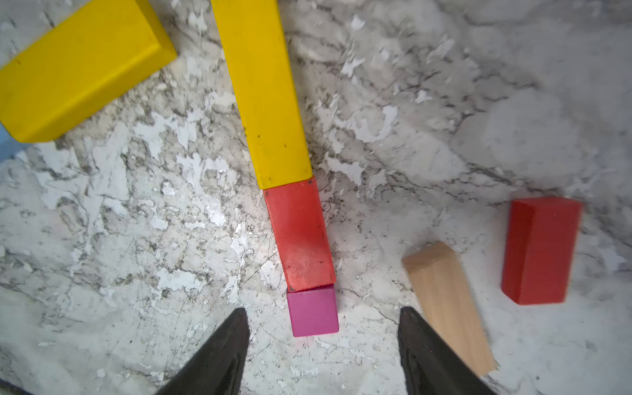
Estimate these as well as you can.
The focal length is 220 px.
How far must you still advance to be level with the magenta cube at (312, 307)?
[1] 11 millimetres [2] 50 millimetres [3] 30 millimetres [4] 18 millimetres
[3] 30 millimetres

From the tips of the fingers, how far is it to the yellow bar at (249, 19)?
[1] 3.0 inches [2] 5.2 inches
[2] 5.2 inches

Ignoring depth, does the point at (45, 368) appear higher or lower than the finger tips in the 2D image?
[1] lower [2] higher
[1] lower

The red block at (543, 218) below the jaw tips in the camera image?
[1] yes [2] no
[2] no

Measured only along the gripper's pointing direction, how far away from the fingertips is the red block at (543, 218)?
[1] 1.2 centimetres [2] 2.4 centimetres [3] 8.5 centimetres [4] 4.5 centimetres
[4] 4.5 centimetres

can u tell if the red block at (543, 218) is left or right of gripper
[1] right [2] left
[1] right

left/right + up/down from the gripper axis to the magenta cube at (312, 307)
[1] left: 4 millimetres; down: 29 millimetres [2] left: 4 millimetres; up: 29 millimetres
[1] left: 4 millimetres; down: 29 millimetres

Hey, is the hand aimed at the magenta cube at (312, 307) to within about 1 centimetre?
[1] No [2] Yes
[1] No

